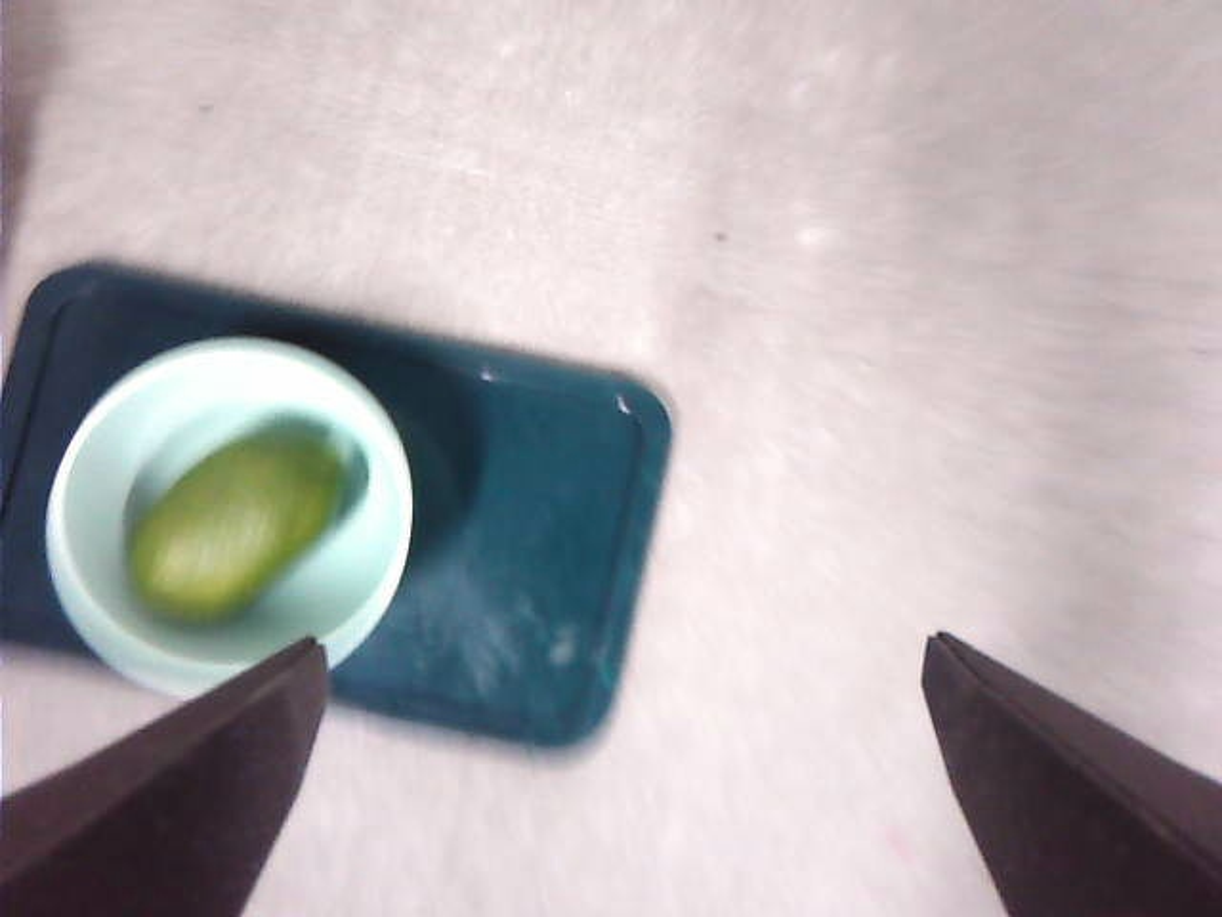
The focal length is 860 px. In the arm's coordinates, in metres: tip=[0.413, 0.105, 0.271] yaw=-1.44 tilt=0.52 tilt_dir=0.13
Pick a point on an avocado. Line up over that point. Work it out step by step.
Avocado: pixel (243, 514)
Where the gripper would land: (621, 609)
Gap right in the picture ≈ -0.132 m
Gap up in the picture ≈ 0.032 m
Picture right, in the arm's axes = (cos(yaw), sin(yaw)) = (cos(-1.44), sin(-1.44)) = (0.130, -0.991)
Picture up, in the arm's axes = (-sin(yaw), cos(yaw)) = (0.991, 0.130)
Move = gap right × picture right + gap up × picture up = -0.132 × (0.130, -0.991) + 0.032 × (0.991, 0.130) = (0.015, 0.135) m
Goal = tip + move = (0.413, 0.105) + (0.015, 0.135) = (0.428, 0.240) m
Distance to move = √(0.015² + 0.135²) = 0.136 m
Lined up already (within 0.02 m)? 0.136 ≥ 0.02, so no
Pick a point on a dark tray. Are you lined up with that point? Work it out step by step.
Dark tray: pixel (537, 459)
Where the gripper would land: (621, 609)
Gap right in the picture ≈ -0.036 m
Gap up in the picture ≈ 0.061 m
Picture right, in the arm's axes = (cos(yaw), sin(yaw)) = (cos(-1.44), sin(-1.44)) = (0.130, -0.991)
Picture up, in the arm's axes = (-sin(yaw), cos(yaw)) = (0.991, 0.130)
Move = gap right × picture right + gap up × picture up = -0.036 × (0.130, -0.991) + 0.061 × (0.991, 0.130) = (0.056, 0.044) m
Goal = tip + move = (0.413, 0.105) + (0.056, 0.044) = (0.469, 0.149) m
Distance to move = √(0.056² + 0.044²) = 0.071 m
Lined up (within 0.02 m)? 0.071 ≥ 0.02, so no
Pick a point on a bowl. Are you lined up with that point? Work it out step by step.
Bowl: pixel (205, 392)
Where the gripper would land: (621, 609)
Gap right in the picture ≈ -0.149 m
Gap up in the picture ≈ 0.076 m
Picture right, in the arm's axes = (cos(yaw), sin(yaw)) = (cos(-1.44), sin(-1.44)) = (0.130, -0.991)
Picture up, in the arm's axes = (-sin(yaw), cos(yaw)) = (0.991, 0.130)
Move = gap right × picture right + gap up × picture up = -0.149 × (0.130, -0.991) + 0.076 × (0.991, 0.130) = (0.056, 0.158) m
Goal = tip + move = (0.413, 0.105) + (0.056, 0.158) = (0.469, 0.263) m
Distance to move = √(0.056² + 0.158²) = 0.168 m
Lined up (within 0.02 m)? 0.168 ≥ 0.02, so no
